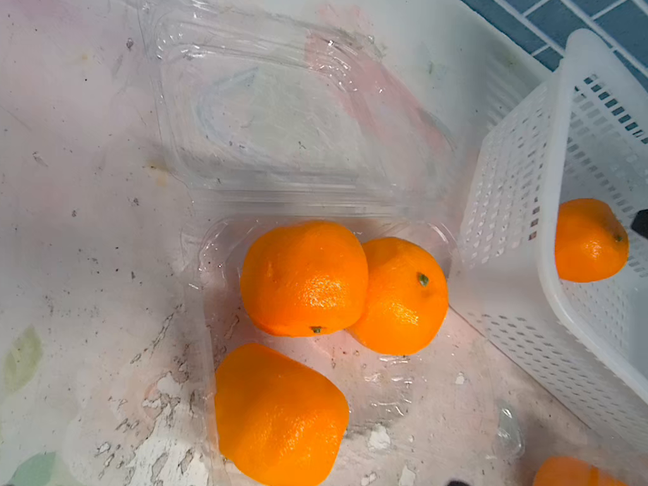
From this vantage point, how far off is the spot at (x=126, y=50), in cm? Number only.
26.4
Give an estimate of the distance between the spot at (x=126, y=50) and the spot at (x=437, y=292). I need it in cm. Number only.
25.3
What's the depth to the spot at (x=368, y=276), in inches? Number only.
10.9
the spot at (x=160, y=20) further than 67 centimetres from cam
no
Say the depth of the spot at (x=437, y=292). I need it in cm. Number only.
29.5
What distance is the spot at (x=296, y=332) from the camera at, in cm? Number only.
25.2
